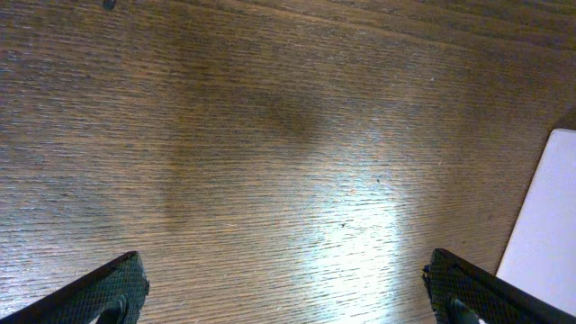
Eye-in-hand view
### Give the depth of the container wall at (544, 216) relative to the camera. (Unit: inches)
6.0 in

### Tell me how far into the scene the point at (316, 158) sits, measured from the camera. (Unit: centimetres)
12.2 cm

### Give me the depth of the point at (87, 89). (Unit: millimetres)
92 mm

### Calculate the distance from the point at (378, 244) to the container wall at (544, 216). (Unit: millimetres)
92 mm

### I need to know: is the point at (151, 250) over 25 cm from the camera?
no

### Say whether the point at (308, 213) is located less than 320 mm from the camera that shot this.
yes

